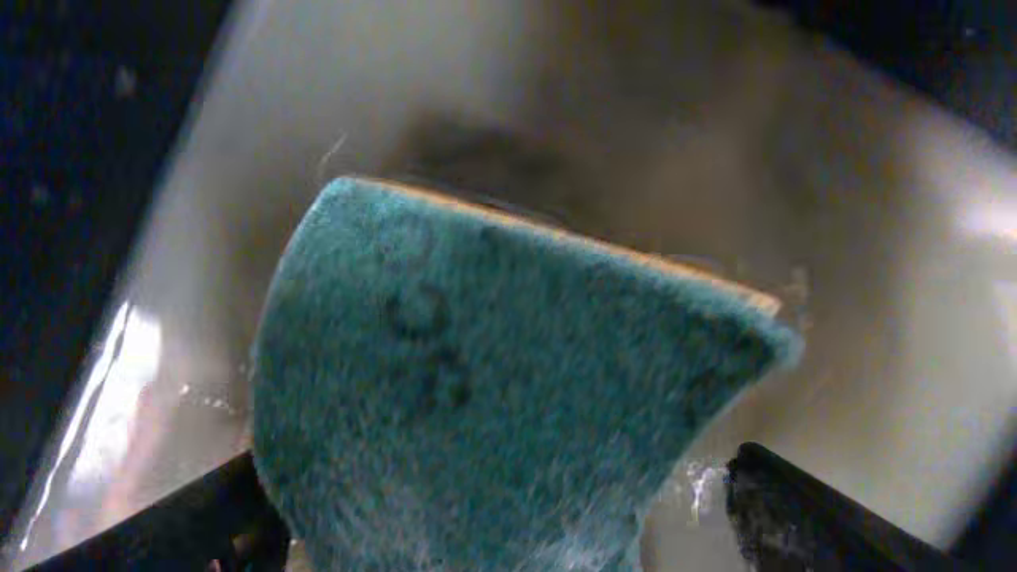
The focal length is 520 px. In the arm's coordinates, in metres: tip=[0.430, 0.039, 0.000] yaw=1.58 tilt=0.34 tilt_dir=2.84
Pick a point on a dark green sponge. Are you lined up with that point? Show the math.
Dark green sponge: at (471, 413)
Spot straight below the gripper: (506, 463)
Error right in the picture ≈ -0.008 m
Error up in the picture ≈ 0.020 m
Picture right, in the arm's axes = (cos(yaw), sin(yaw)) = (cos(1.58), sin(1.58)) = (-0.009, 1.000)
Picture up, in the arm's axes = (-sin(yaw), cos(yaw)) = (-1.000, -0.009)
Move = error right · picture right + error up · picture up = -0.008 · (-0.009, 1.000) + 0.020 · (-1.000, -0.009) = (-0.020, -0.008) m
Target = tip + move = (0.430, 0.039) + (-0.020, -0.008) = (0.410, 0.031) m
Length of the move = √((-0.020)² + (-0.008)²) = 0.022 m
Lined up (within 0.02 m)? 0.022 ≥ 0.02, so no
